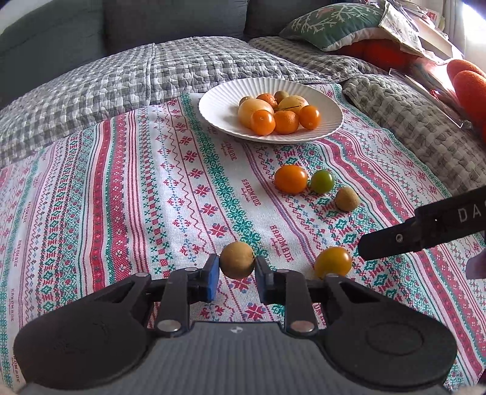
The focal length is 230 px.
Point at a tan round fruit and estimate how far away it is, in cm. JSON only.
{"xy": [237, 263], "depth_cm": 14.7}
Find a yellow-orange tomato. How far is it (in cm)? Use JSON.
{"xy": [291, 179], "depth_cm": 22.9}
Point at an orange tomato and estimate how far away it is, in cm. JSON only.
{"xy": [262, 121], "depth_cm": 25.3}
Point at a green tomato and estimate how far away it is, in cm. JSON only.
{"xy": [323, 180], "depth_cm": 23.0}
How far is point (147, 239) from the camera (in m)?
0.199
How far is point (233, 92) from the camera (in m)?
0.345
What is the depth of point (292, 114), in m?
0.271
